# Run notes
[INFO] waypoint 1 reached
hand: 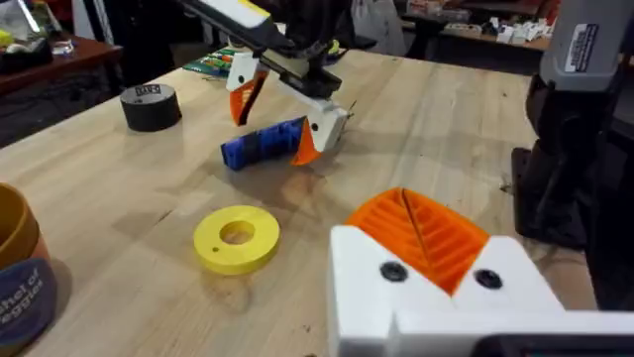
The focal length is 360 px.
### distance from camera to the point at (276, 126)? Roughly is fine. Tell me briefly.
Around 21 inches.

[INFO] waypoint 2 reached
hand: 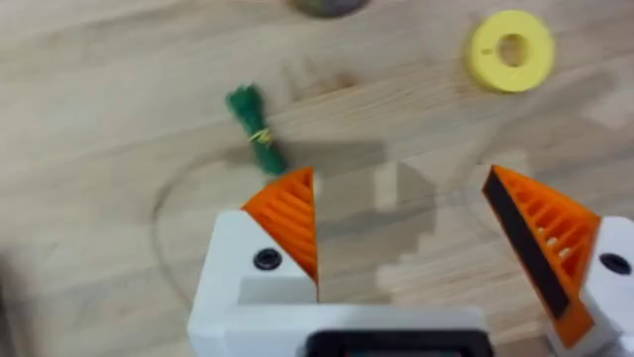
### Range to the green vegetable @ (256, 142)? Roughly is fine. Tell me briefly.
Maybe 15 inches.

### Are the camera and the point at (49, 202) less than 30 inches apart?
Yes

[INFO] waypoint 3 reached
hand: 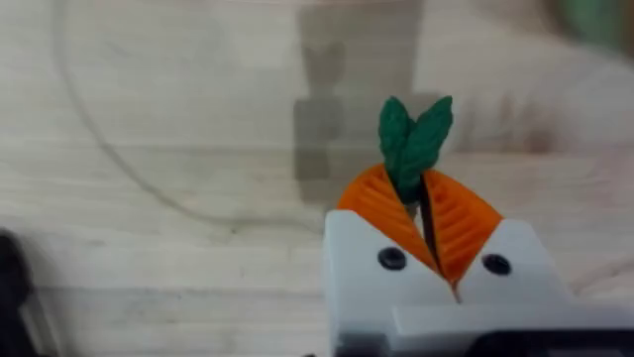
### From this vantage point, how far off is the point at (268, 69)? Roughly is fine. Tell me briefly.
That's 10 inches.

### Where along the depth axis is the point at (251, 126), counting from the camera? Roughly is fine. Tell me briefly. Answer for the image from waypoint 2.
About 15 inches from the camera.

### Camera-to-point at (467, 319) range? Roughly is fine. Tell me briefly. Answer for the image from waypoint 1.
3 inches.

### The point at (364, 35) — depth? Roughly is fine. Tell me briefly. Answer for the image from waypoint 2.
The depth is 17 inches.

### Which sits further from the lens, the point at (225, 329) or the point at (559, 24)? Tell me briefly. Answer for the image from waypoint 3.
Probably the point at (225, 329).

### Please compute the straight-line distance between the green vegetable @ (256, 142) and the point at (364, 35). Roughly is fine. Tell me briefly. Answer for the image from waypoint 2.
It comes to 7 inches.

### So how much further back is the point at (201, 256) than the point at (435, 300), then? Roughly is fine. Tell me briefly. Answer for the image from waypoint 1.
I'd say 10 inches.

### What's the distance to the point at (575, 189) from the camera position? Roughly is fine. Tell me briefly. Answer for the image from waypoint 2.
The camera is 16 inches from the point at (575, 189).

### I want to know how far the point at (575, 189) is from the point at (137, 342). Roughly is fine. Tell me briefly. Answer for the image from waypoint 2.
Just about 20 inches.

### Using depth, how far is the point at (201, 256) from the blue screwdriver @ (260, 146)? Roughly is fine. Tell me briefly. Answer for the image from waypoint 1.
Approximately 8 inches.

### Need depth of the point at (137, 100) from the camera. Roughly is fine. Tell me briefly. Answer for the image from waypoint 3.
It's 10 inches away.

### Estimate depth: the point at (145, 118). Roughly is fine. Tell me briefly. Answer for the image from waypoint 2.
Estimated at 16 inches.

